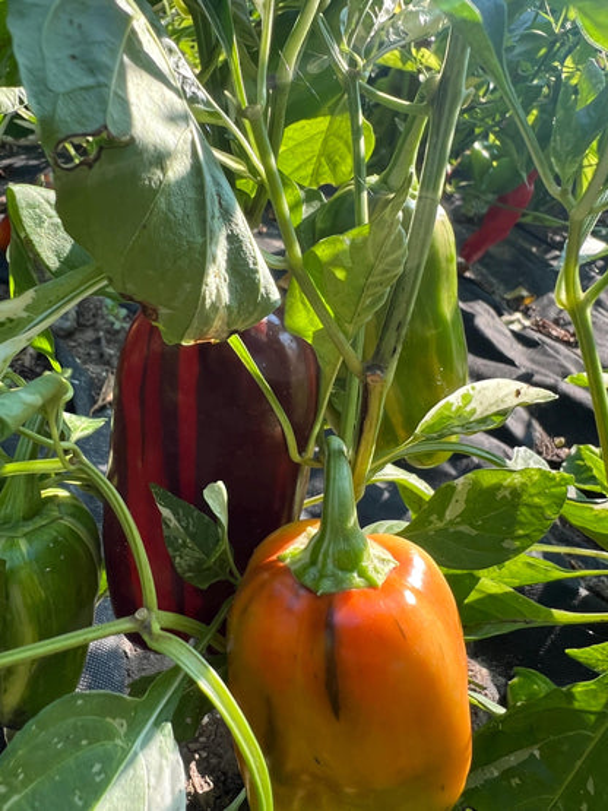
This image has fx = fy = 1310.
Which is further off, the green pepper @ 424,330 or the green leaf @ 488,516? the green pepper
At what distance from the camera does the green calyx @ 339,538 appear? 16.1 inches
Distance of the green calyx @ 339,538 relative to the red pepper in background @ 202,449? 3.4 inches
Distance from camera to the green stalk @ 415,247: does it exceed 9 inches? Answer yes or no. yes
